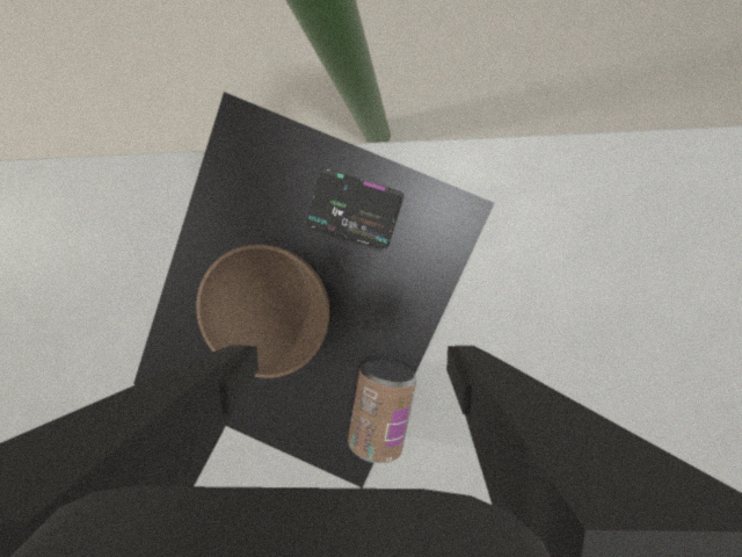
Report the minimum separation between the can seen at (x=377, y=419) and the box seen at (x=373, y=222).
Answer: 15.5 cm
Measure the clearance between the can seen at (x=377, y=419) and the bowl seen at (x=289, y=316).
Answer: 6.1 cm
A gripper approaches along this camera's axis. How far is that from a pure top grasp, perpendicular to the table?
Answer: 11°
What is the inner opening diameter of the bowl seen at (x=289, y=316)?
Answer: 15.8 cm
